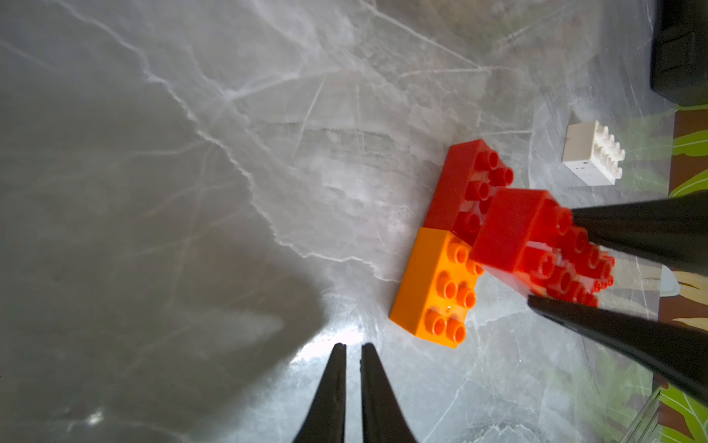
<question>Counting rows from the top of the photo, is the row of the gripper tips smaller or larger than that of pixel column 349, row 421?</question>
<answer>smaller</answer>
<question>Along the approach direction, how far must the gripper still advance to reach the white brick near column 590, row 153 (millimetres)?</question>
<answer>139</answer>
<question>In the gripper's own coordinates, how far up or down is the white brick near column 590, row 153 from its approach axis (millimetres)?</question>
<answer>up 42</answer>
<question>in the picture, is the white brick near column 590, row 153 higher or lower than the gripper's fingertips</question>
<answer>higher</answer>
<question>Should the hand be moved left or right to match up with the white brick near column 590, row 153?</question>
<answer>right</answer>
